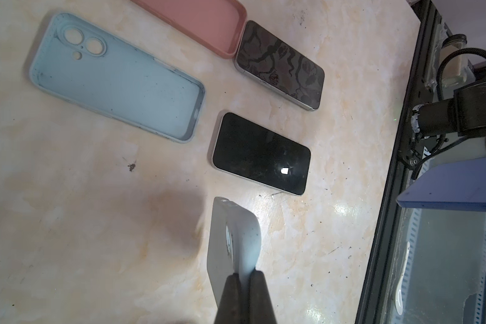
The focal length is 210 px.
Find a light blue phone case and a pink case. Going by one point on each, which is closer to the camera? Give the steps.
Light blue phone case: pixel (97, 72), depth ≈ 21.2 cm
Pink case: pixel (208, 16), depth ≈ 26.6 cm
Compare the depths: 21.2 < 26.6
Closer to the camera: light blue phone case
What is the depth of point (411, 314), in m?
0.416
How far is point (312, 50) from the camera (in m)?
0.346
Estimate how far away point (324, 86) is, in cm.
35.4
